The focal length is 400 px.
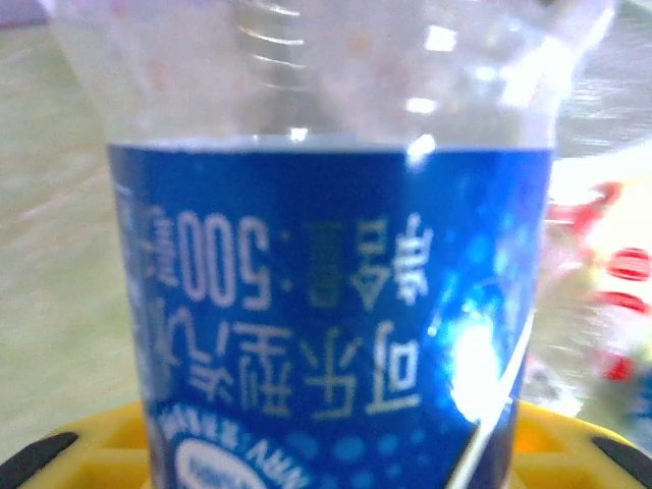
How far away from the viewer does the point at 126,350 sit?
28.8 cm

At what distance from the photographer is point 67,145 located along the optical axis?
13.19 inches

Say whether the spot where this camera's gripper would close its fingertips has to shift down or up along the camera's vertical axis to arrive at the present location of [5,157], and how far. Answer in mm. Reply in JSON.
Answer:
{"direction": "up", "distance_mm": 99}

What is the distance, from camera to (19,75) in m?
0.348

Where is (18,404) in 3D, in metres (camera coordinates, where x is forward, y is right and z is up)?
(0.259, -0.201, -0.105)

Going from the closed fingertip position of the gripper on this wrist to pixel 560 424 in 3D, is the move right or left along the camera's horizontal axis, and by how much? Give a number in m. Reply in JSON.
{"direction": "right", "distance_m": 0.038}

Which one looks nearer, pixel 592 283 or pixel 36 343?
pixel 36 343

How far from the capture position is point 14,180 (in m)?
0.313

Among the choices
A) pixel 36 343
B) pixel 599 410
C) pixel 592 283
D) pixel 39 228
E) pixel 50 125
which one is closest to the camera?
pixel 36 343

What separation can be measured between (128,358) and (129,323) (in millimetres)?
25

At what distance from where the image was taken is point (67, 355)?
277 mm

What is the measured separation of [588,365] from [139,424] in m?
0.361

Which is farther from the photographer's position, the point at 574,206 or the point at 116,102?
the point at 574,206

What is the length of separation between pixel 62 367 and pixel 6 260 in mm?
91

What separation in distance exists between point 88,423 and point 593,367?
38.3 cm

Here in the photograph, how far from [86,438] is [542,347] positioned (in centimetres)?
32.9

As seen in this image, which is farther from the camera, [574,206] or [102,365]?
[574,206]

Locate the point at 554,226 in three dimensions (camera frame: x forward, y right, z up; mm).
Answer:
(370, 213, 16)

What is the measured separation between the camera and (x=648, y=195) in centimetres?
41.8

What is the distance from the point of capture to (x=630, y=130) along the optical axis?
44.8cm

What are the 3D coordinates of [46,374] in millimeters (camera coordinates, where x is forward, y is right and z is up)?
(269, -190, -89)

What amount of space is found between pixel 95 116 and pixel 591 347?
1.561ft

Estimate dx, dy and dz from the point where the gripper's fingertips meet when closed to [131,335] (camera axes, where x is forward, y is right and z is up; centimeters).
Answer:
(19.6, -14.3, -3.7)

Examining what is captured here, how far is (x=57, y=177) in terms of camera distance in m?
0.323

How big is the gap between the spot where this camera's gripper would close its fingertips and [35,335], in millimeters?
275

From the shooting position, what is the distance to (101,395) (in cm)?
27.3

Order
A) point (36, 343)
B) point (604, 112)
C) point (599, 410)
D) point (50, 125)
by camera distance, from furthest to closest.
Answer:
point (604, 112) → point (599, 410) → point (50, 125) → point (36, 343)
